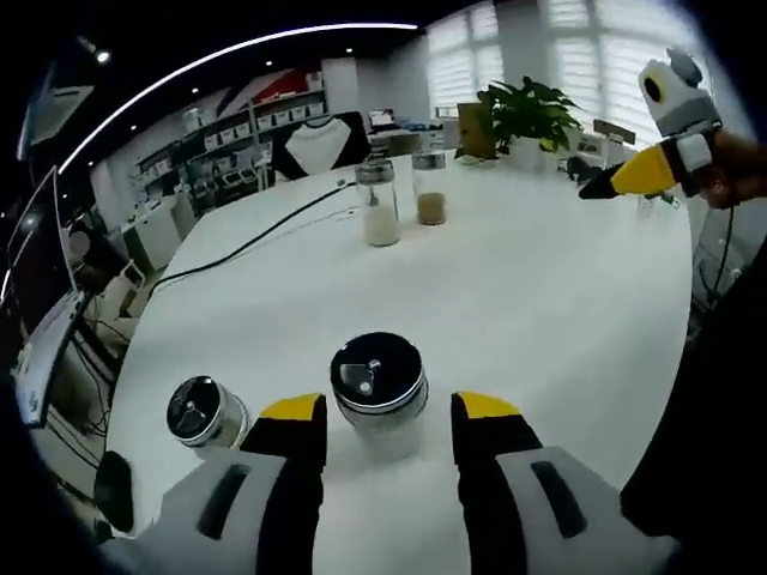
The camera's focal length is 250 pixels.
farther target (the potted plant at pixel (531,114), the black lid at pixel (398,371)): potted plant
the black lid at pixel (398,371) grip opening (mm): 40
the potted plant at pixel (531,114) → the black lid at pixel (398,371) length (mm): 924
